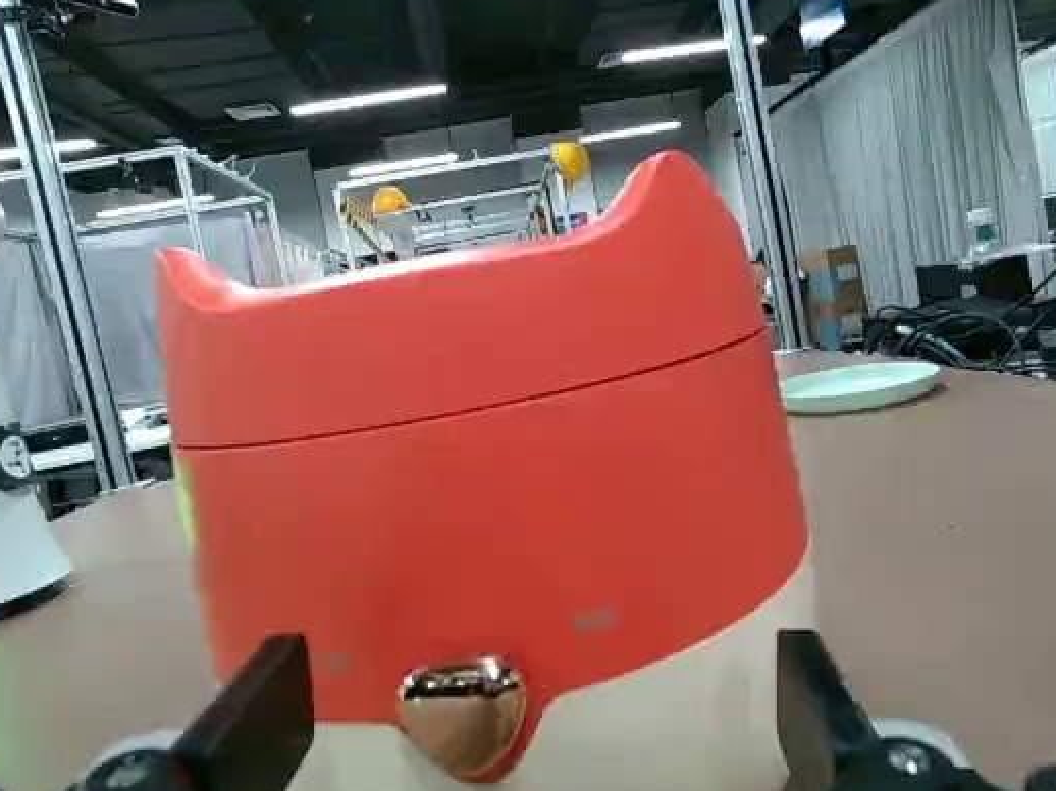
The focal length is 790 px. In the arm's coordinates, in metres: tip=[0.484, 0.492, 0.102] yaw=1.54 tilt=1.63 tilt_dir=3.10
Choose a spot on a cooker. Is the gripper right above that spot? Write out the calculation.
Cooker: at (533, 565)
Spot straight below the gripper: (550, 638)
Gap right in the picture ≈ -0.002 m
Gap up in the picture ≈ 0.006 m
Picture right, in the arm's axes = (cos(yaw), sin(yaw)) = (cos(1.54), sin(1.54)) = (0.031, 1.000)
Picture up, in the arm's axes = (-sin(yaw), cos(yaw)) = (-1.000, 0.031)
Move = gap right * picture right + gap up * picture up = -0.002 * (0.031, 1.000) + 0.006 * (-1.000, 0.031) = (-0.006, -0.002) m
Goal = tip + move = (0.484, 0.492) + (-0.006, -0.002) = (0.478, 0.490) m
Distance to move = sqrt((-0.006)^2 + (-0.002)^2) = 0.006 m
Lined up (within 0.02 m)? 0.006 < 0.02, so yes
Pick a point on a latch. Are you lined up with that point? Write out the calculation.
Latch: at (463, 710)
Spot straight below the gripper: (550, 638)
Gap right in the picture ≈ -0.020 m
Gap up in the picture ≈ -0.001 m
Picture right, in the arm's axes = (cos(yaw), sin(yaw)) = (cos(1.54), sin(1.54)) = (0.031, 1.000)
Picture up, in the arm's axes = (-sin(yaw), cos(yaw)) = (-1.000, 0.031)
Move = gap right * picture right + gap up * picture up = -0.020 * (0.031, 1.000) + (-0.001) * (-1.000, 0.031) = (0.000, -0.020) m
Goal = tip + move = (0.484, 0.492) + (0.000, -0.020) = (0.484, 0.472) m
Distance to move = sqrt(0.000^2 + (-0.020)^2) = 0.02000 m
Lined up (within 0.02 m)? 0.02000 >= 0.02, so no
